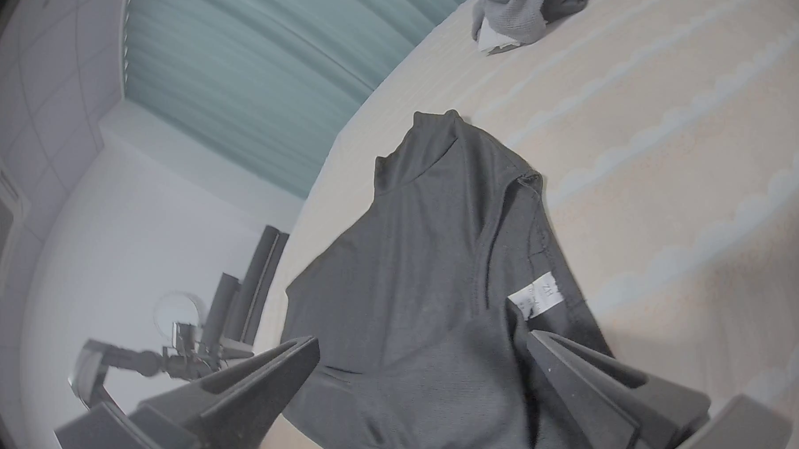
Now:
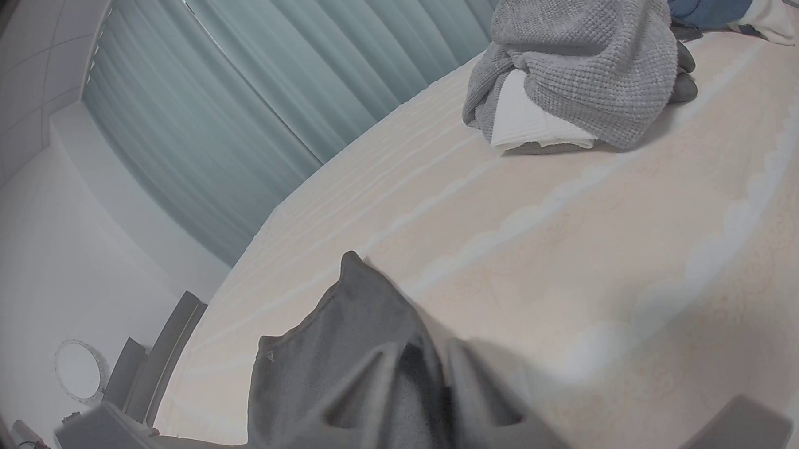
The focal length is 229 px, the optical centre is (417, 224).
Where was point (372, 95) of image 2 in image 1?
[406, 23]
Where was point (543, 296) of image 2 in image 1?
[487, 95]
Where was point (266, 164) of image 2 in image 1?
[322, 101]
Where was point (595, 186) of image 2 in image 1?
[514, 59]
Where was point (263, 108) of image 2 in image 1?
[310, 53]
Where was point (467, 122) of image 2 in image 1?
[475, 39]
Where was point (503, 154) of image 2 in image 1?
[487, 54]
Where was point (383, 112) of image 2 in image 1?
[419, 36]
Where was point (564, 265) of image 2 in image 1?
[495, 86]
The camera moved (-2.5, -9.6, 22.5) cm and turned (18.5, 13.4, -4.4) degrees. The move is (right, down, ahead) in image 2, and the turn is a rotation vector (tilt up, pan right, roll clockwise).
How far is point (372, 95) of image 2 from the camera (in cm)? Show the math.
In image 1: (406, 23)
Lens distortion: too large to triangulate
Depth ≈ 112.1 cm
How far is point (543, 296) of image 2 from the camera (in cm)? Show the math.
In image 1: (487, 95)
Lens distortion: too large to triangulate
Depth ≈ 8.9 cm
